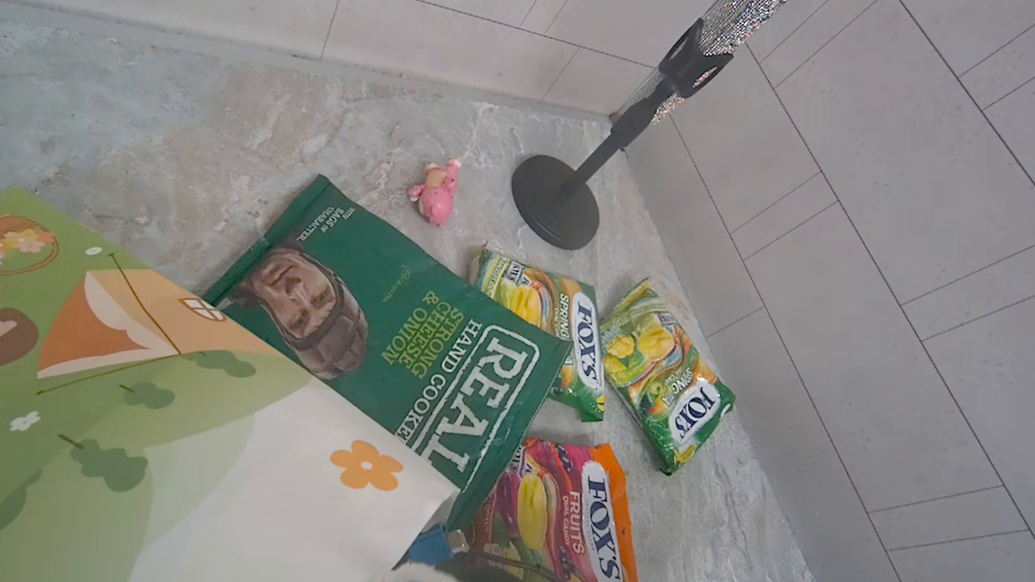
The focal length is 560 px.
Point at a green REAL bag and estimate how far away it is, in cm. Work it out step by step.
Position in the image: (411, 353)
Edges: (277, 218), (520, 446)
Size in pixels = √((520 - 277)² + (446 - 218)²) = 333 px
Physical size ≈ 26.3 cm
Depth = focal length · physical size / size in pixels = 560 · 26.3 / 333 = 44.2 cm
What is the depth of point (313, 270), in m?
0.440
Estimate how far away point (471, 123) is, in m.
0.656
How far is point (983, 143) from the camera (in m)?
0.522
